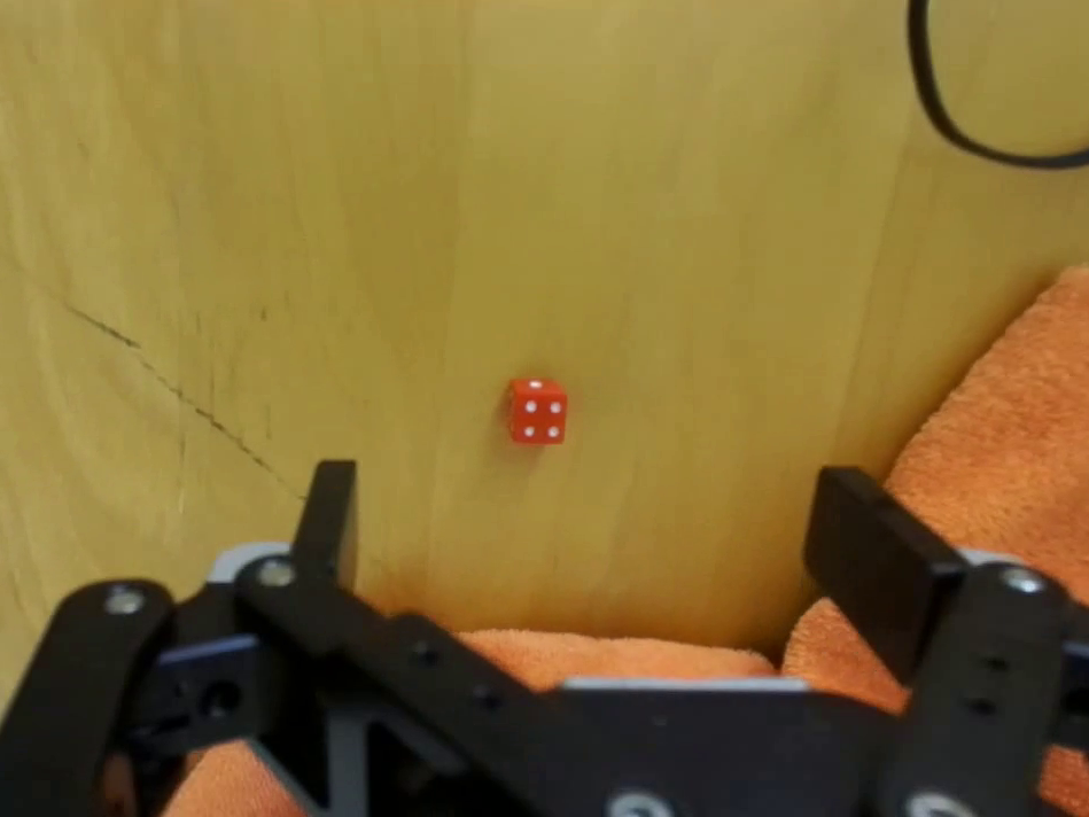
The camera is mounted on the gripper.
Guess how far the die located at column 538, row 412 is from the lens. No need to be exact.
Somewhere near 25 cm.

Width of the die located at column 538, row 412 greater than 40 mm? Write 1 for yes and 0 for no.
0

